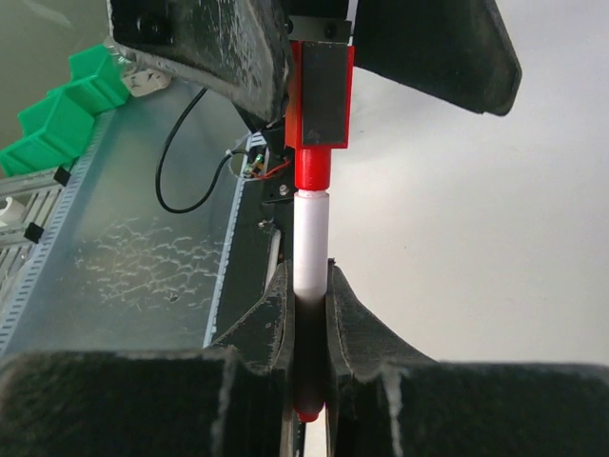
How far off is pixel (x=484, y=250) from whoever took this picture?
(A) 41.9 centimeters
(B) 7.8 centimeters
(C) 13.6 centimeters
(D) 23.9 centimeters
A
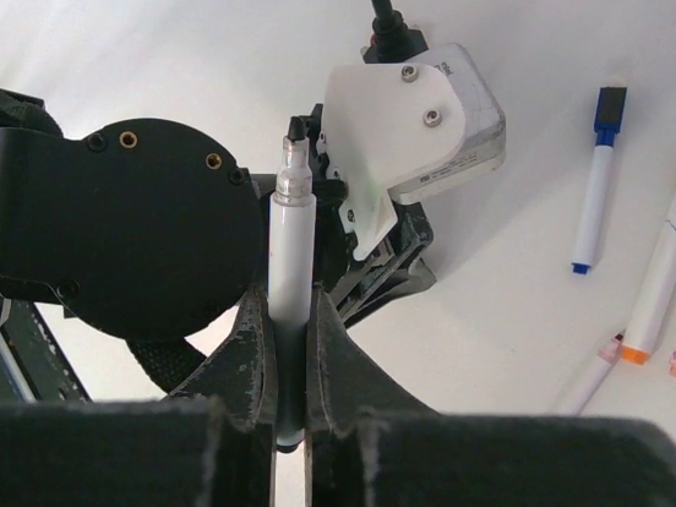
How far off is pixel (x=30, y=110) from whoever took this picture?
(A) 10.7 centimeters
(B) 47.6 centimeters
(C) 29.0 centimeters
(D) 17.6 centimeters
D
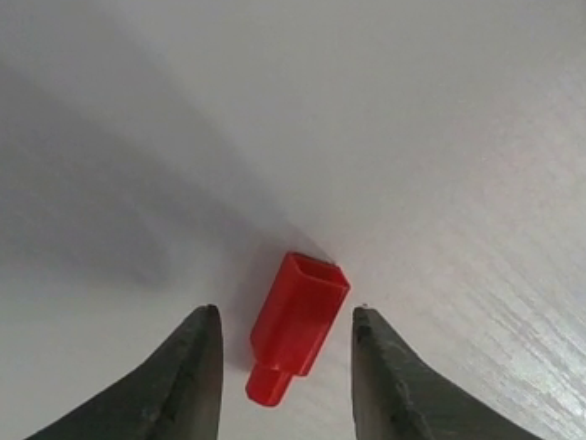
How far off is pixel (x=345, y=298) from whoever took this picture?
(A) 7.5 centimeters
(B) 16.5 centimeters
B
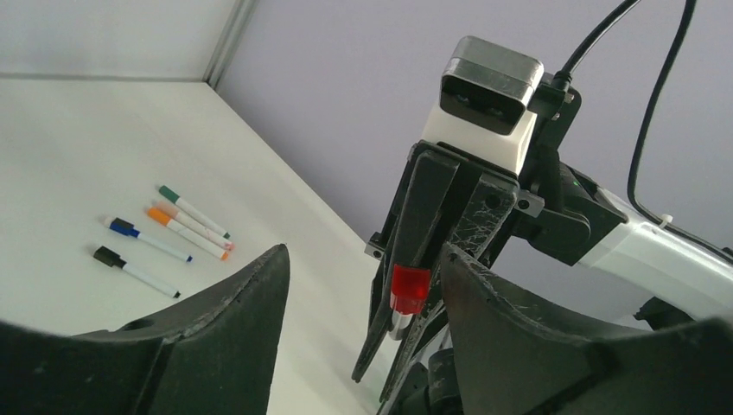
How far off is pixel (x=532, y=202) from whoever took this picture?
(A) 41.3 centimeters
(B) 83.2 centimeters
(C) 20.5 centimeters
C
